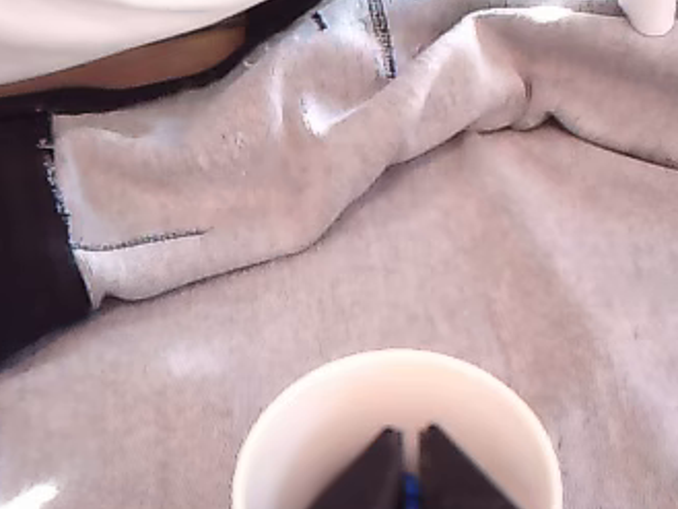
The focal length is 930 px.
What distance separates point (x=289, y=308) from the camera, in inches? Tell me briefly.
From where the picture was taken, point (x=289, y=308) is about 14.8 inches away.

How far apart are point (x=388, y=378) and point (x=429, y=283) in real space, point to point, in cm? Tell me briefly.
Going straight from point (x=388, y=378) to point (x=429, y=283) covers 12.6 centimeters.

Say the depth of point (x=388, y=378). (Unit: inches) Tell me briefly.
The camera sees point (x=388, y=378) at a depth of 10.3 inches.

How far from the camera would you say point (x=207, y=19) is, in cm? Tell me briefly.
The depth of point (x=207, y=19) is 41.2 centimeters.

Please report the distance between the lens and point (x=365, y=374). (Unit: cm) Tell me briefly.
The z-distance from the camera to point (x=365, y=374) is 25.9 centimeters.

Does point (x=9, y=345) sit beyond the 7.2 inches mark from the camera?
Yep.

